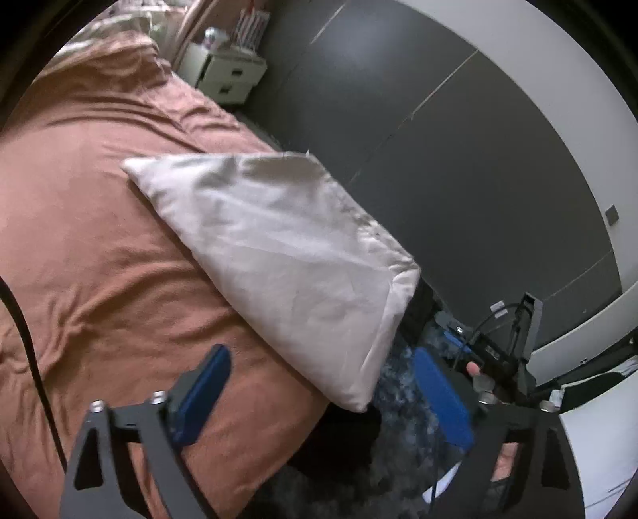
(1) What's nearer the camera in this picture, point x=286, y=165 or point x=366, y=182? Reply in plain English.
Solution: For point x=286, y=165 versus point x=366, y=182, closer to the camera is point x=286, y=165.
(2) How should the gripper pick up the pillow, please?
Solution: Please grasp the pillow gently by an edge or corner, closing the jaws firmly enough on the soft fabric that it doesn't slip.
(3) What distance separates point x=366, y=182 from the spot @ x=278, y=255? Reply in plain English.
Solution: In the real scene, point x=366, y=182 and the spot @ x=278, y=255 are separated by 40.8 inches, point to point.
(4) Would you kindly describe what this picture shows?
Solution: The picture shows a wide-angle view of a bed with a pale pillow lying at its edge, a small light-coloured cabinet with drawers beyond it, a dark tiled floor, and gripper jaws with blue pads in the foreground.
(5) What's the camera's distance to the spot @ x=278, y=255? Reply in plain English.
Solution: The spot @ x=278, y=255 has a depth from the camera of 10.4 inches.
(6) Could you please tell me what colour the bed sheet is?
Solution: The bed sheet is a dusty pinkish-orange colour.
